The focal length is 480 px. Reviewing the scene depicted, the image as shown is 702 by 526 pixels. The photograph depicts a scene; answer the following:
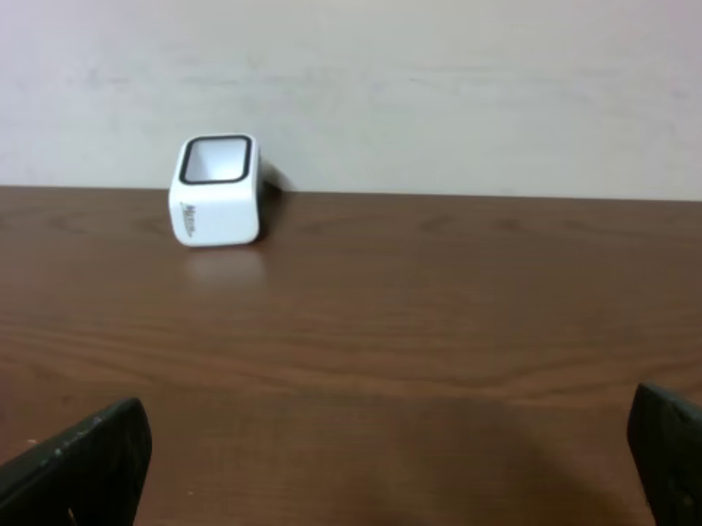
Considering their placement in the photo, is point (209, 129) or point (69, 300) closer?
point (69, 300)

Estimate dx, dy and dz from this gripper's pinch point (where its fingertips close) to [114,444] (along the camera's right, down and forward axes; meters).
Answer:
(-0.047, -0.002, -0.009)

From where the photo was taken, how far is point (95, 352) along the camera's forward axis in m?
0.382

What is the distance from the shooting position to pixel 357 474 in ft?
0.910

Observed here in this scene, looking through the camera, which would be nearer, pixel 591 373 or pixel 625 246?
pixel 591 373

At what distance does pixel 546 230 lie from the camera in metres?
0.520

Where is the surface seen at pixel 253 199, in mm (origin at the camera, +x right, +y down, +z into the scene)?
(-98, -65, 490)

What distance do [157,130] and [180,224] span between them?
194 millimetres

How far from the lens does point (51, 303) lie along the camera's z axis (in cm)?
44.2

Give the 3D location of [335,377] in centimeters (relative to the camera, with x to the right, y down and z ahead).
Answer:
(-1.0, 8.3, 34.5)

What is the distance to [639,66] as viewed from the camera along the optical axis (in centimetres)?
49.7

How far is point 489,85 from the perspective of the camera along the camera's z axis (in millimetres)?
533

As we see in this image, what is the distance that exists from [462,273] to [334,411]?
200 millimetres

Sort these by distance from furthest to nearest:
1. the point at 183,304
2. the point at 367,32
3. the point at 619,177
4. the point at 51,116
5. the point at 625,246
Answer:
the point at 51,116
the point at 619,177
the point at 367,32
the point at 625,246
the point at 183,304

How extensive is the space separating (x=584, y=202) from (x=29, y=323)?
60.0 cm

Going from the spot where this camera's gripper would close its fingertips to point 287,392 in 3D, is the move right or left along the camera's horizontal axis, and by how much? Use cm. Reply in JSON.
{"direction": "left", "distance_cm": 5.0}

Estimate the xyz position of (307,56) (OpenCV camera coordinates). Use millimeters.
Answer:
(-49, -238, 548)

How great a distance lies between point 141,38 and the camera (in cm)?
56.7

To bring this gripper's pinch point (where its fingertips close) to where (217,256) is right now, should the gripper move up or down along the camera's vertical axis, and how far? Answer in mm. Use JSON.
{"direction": "up", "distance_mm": 41}

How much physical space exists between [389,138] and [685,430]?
0.538m

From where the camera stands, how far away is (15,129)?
0.654 m

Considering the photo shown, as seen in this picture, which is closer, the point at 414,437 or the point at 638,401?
the point at 638,401

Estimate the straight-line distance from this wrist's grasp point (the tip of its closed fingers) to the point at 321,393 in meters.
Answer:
0.245

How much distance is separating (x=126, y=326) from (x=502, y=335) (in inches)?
12.24

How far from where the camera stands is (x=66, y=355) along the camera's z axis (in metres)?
0.380

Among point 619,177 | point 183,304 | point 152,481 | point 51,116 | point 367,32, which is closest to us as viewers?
point 152,481

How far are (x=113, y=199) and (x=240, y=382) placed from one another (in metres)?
0.413
